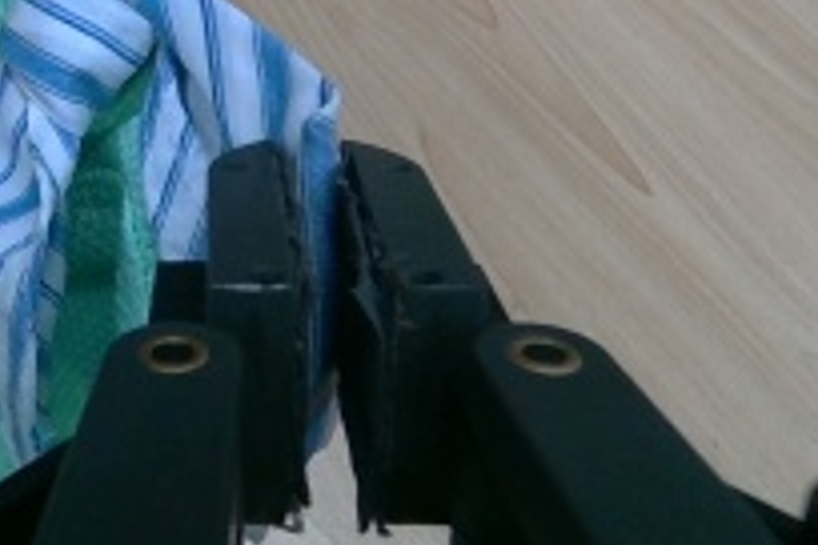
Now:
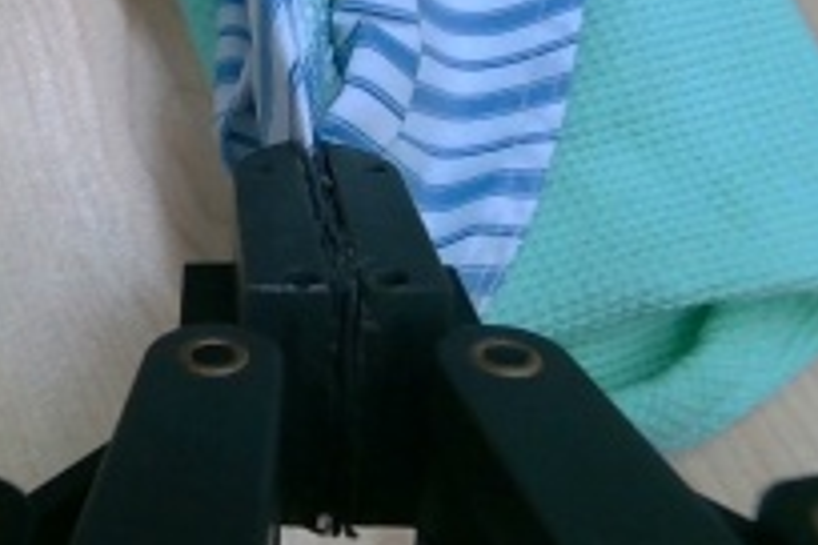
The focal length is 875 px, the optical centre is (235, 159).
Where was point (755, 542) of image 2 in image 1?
on the gripper
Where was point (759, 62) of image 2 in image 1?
hidden
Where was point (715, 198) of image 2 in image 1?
out of view
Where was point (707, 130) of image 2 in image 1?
hidden
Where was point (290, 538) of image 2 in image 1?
out of view
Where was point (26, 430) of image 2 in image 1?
out of view
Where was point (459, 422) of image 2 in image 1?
on the gripper
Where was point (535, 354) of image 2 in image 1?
on the gripper
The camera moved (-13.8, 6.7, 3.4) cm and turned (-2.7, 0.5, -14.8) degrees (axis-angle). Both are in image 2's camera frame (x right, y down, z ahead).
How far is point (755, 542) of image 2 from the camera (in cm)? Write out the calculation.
Match in image 1: it moves with the camera, so can't triangulate
Depth ≈ 5.7 cm
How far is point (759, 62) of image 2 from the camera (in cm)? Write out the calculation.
Match in image 1: hidden, so can't triangulate
Depth ≈ 16.6 cm
